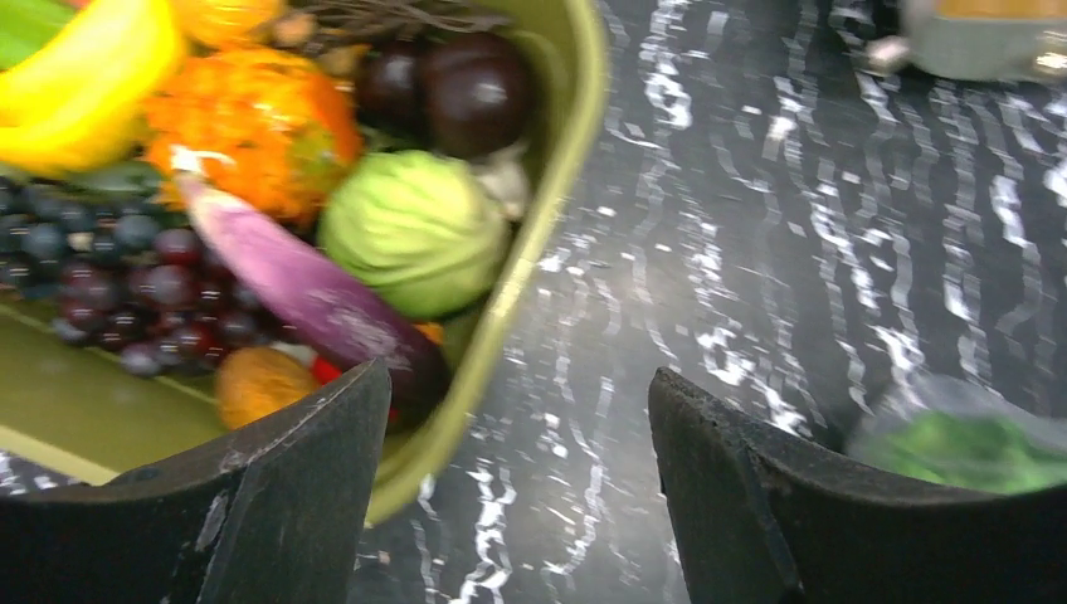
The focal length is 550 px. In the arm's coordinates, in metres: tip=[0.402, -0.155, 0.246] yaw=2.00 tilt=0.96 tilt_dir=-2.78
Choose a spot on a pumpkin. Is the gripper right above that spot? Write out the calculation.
Pumpkin: at (249, 106)
Going straight down, the gripper lands at: (496, 360)
Offset right in the image ≈ -0.123 m
Offset up in the image ≈ 0.126 m
Image right, in the arm's axes = (cos(yaw), sin(yaw)) = (cos(2.00), sin(2.00)) = (-0.416, 0.909)
Image up, in the arm's axes = (-sin(yaw), cos(yaw)) = (-0.909, -0.416)
Move = offset right × image right + offset up × image up = -0.123 × (-0.416, 0.909) + 0.126 × (-0.909, -0.416) = (-0.063, -0.164) m
Target = tip + move = (0.402, -0.155) + (-0.063, -0.164) = (0.339, -0.319) m
Distance to move = √((-0.063)² + (-0.164)²) = 0.176 m
Lined up (within 0.02 m)? 0.176 ≥ 0.02, so no
